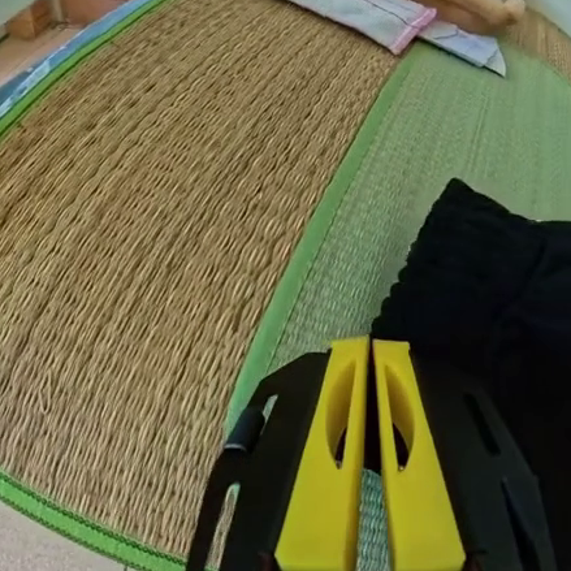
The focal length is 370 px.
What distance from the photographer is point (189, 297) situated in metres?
0.24

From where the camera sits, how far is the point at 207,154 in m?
0.29

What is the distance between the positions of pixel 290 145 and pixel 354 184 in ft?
0.21

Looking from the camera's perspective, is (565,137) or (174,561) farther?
(565,137)

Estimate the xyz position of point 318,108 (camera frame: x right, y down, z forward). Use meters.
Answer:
(0.023, -0.166, 0.327)

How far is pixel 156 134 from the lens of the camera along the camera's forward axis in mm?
290

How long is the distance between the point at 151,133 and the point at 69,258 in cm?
12.0

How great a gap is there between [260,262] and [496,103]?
0.38 metres

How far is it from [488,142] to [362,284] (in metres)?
0.25

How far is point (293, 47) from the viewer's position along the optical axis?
0.36 m

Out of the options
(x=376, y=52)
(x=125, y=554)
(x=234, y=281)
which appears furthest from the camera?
(x=376, y=52)

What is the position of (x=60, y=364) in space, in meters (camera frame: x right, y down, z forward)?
(-0.144, 0.042, 0.209)

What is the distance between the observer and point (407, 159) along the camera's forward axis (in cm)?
31.6

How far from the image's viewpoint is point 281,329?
23.3cm

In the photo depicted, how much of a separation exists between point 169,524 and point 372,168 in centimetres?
30.1

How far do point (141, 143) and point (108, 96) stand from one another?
3.08 inches

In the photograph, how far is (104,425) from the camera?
0.647ft

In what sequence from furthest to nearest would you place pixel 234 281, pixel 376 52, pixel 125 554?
pixel 376 52 > pixel 234 281 > pixel 125 554

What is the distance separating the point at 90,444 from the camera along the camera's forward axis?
0.628ft

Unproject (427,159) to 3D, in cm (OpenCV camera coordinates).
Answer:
(12.7, -12.3, 32.1)

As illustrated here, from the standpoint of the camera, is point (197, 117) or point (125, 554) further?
point (197, 117)

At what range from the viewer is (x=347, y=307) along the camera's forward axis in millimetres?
244

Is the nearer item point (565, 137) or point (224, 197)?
point (224, 197)
